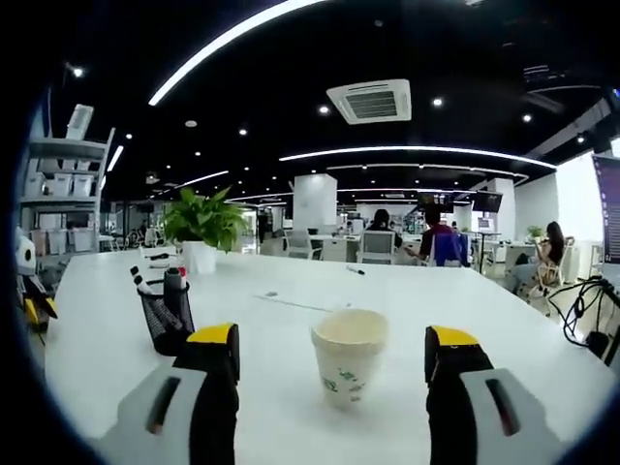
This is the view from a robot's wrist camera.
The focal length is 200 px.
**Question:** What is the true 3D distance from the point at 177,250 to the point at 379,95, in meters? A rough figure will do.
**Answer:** 2.47m

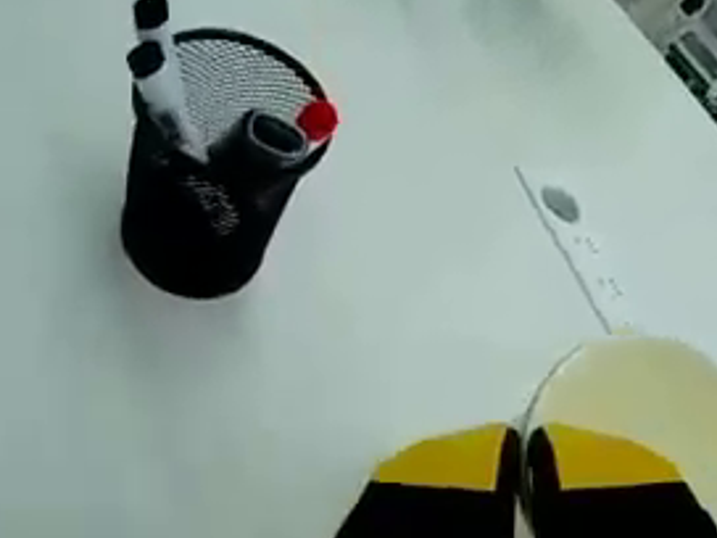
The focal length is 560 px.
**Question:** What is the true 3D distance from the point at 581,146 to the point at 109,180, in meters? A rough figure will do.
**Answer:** 0.45m

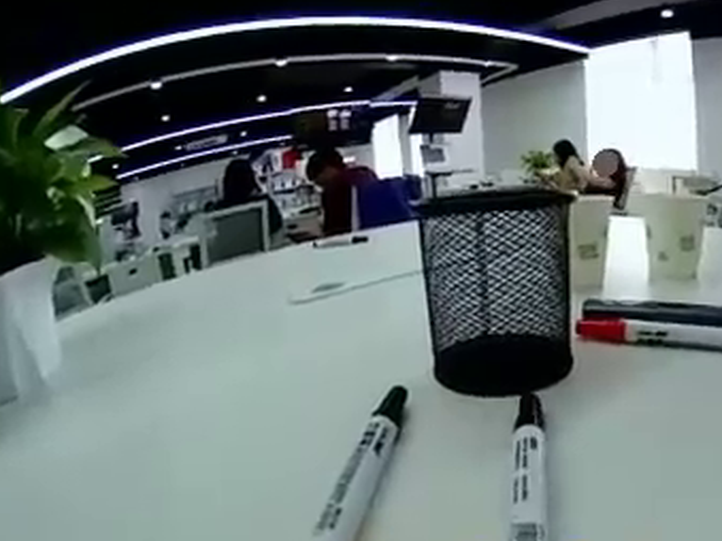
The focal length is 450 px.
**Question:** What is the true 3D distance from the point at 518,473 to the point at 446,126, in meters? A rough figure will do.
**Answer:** 3.84m

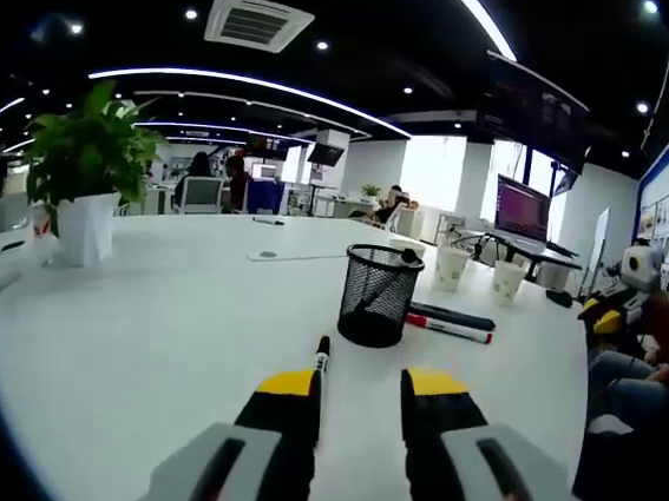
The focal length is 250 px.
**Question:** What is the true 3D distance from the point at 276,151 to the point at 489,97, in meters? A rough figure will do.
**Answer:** 3.04m

